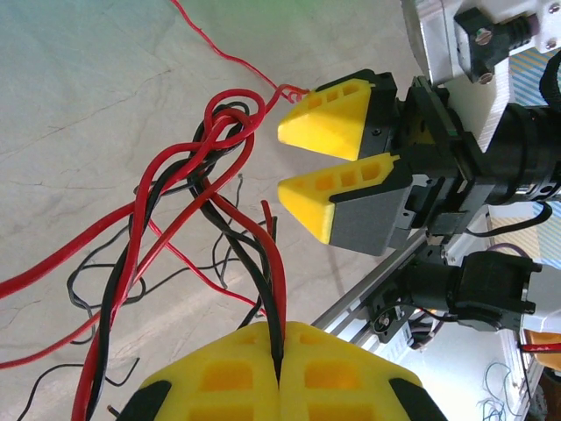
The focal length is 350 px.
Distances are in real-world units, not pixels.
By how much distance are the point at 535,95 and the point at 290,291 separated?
0.533 metres

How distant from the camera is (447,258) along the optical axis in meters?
0.561

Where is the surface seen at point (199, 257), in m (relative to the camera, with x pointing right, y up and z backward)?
(-0.065, -0.039, -0.292)

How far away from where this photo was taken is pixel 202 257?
29.4cm

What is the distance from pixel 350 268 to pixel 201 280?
0.643 feet

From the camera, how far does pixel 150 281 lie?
26.6 cm

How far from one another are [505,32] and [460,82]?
0.036 metres

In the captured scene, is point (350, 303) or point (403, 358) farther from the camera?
point (403, 358)

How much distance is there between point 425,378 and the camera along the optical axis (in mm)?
521

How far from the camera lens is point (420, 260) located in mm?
492

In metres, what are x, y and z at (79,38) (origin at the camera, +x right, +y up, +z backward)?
(-0.137, 0.121, -0.238)

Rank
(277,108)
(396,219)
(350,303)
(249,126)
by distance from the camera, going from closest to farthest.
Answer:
(249,126) < (396,219) < (277,108) < (350,303)

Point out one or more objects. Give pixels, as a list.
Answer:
- knot (215, 145)

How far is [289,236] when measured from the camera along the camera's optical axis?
1.165ft

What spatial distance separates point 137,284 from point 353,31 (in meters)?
0.385

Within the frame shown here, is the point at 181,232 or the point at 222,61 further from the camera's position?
the point at 222,61

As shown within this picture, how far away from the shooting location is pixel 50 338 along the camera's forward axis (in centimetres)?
22.4

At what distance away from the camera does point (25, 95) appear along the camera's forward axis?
218 mm
